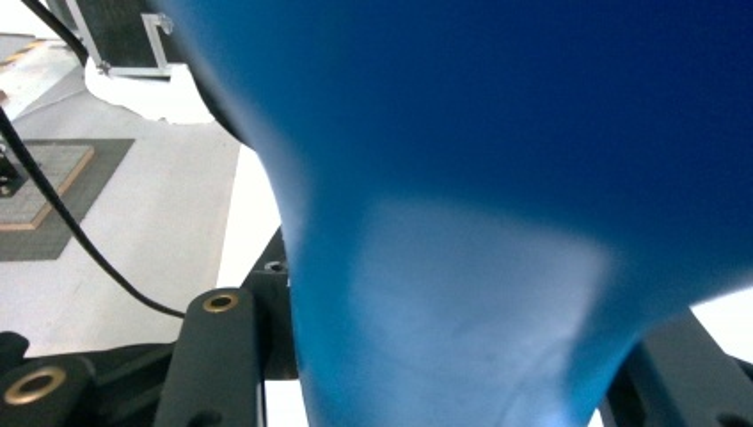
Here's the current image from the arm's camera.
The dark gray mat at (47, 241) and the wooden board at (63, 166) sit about 36.8 centimetres from each other.
